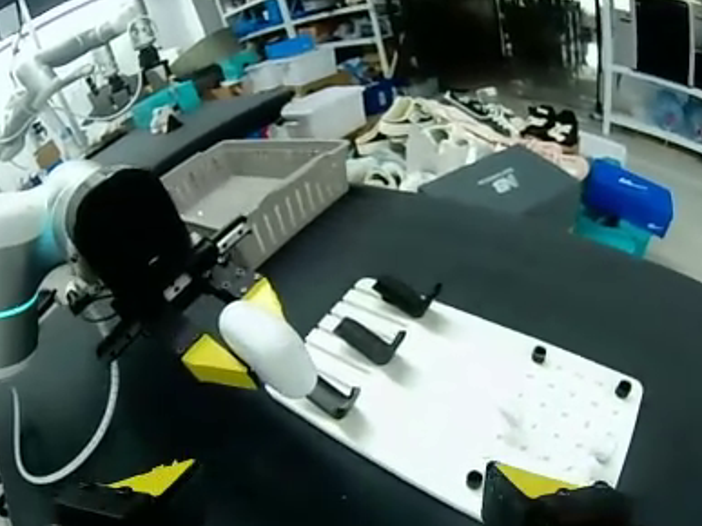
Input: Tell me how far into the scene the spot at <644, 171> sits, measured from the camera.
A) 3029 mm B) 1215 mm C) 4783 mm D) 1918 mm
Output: D) 1918 mm
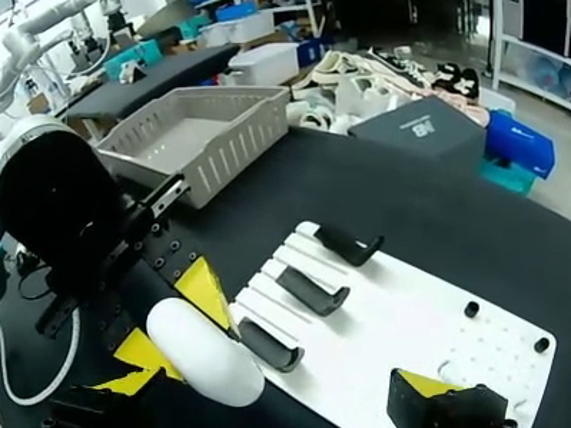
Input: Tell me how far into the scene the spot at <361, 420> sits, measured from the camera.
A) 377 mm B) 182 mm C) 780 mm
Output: B) 182 mm
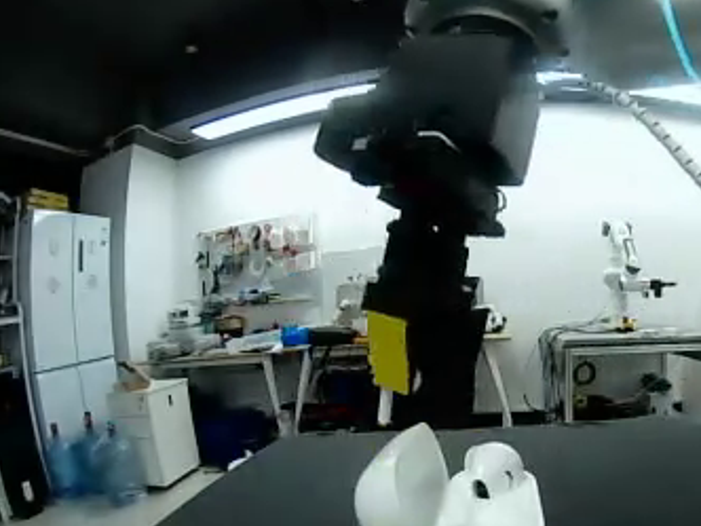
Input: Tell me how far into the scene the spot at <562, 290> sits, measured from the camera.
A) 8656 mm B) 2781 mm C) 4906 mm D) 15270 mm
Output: B) 2781 mm
